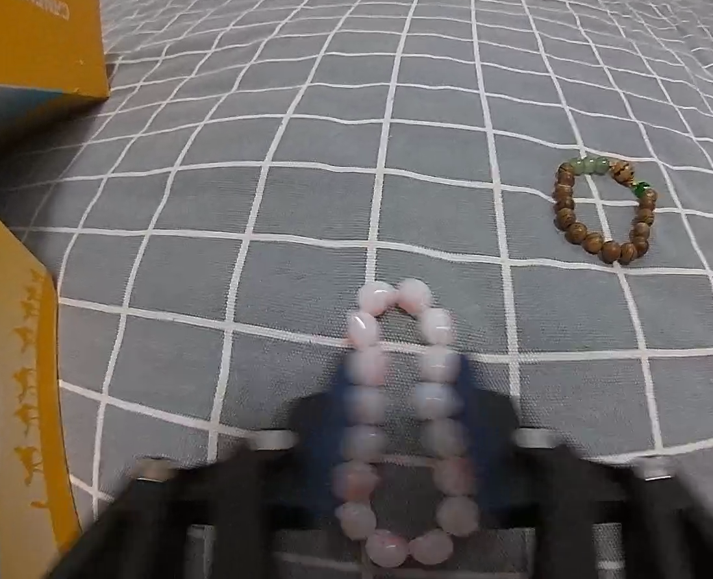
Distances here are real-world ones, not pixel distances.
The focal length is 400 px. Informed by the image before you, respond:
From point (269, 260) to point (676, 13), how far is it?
594mm

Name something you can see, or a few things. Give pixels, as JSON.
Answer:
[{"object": "pink bead bracelet", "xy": [401, 419]}, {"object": "brown wooden bracelet", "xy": [605, 217]}]

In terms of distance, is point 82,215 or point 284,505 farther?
point 82,215

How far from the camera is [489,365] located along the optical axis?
4.78 inches

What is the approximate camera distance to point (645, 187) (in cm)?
14.8

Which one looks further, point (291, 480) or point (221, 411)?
point (221, 411)

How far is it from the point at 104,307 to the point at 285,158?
104mm

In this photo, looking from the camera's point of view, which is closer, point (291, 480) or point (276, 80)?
point (291, 480)

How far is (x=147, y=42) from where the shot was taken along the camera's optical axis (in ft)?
0.953

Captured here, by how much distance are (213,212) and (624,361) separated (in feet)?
0.561

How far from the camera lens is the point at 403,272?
0.458ft

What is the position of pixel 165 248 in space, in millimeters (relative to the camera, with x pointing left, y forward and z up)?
(81, 155, 16)

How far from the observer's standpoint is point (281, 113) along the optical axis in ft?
0.628

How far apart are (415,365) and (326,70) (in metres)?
0.182

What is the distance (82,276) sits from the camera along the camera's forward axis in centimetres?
15.4

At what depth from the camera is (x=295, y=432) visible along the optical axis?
0.090 metres

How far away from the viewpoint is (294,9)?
282mm

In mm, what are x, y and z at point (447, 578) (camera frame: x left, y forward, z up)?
(-24, 92, -85)
